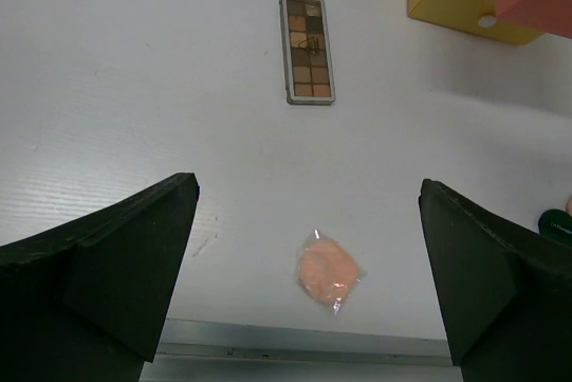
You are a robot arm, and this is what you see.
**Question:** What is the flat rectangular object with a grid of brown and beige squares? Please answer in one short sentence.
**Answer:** It appears to be a makeup palette.

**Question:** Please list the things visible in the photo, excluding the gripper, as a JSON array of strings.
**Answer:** ["makeup palette", "peach puff in clear wrapping", "yellow box-like object", "pinkish-red object", "dark green object", "white table"]

**Question:** check: width of the wrapped peach puff @ (329, 271) < 27 mm? Yes or no?
**Answer:** no

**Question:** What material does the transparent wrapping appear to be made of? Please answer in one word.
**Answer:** Plastic

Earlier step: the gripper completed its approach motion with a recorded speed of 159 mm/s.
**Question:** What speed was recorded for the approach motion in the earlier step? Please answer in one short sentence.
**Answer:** The recorded speed was 159 mm/s.

